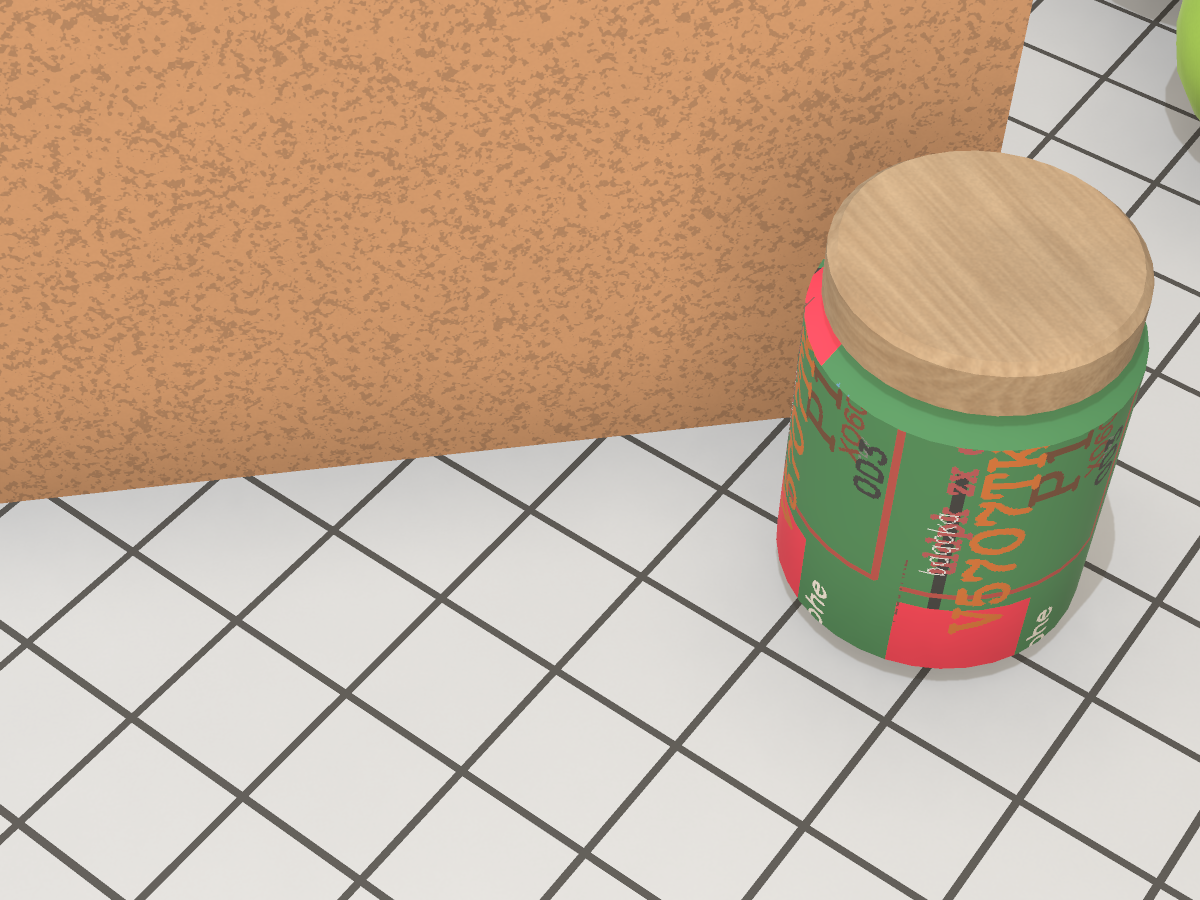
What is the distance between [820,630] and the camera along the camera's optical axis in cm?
46.3

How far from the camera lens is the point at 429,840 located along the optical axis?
426 millimetres

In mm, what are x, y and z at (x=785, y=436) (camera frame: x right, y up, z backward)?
(46, 3, -502)

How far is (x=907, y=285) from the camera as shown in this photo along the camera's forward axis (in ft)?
1.297

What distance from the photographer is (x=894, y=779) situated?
43.7cm

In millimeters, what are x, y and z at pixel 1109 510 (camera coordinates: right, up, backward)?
(123, -15, -488)

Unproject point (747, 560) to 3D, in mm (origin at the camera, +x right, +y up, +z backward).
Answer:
(35, -26, -476)

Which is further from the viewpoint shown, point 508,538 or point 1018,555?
point 508,538

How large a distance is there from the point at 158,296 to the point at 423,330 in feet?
0.197

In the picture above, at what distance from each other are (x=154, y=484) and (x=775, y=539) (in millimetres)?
150

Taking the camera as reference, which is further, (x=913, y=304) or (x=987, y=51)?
(x=987, y=51)

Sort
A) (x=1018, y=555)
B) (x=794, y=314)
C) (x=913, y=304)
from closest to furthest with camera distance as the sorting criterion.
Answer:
(x=913, y=304) → (x=1018, y=555) → (x=794, y=314)

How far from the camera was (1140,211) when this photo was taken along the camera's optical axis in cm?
55.9

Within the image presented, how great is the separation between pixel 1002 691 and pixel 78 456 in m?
0.221

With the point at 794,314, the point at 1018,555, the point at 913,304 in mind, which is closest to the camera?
the point at 913,304

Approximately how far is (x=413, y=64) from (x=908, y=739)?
180mm

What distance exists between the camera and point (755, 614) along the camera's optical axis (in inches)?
18.35

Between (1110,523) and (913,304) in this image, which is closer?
(913,304)

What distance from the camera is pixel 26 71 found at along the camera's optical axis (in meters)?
0.393

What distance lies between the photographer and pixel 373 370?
1.544 feet

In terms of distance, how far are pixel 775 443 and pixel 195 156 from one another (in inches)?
6.44

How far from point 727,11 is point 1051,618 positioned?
0.502 feet

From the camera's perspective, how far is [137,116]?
0.405 m
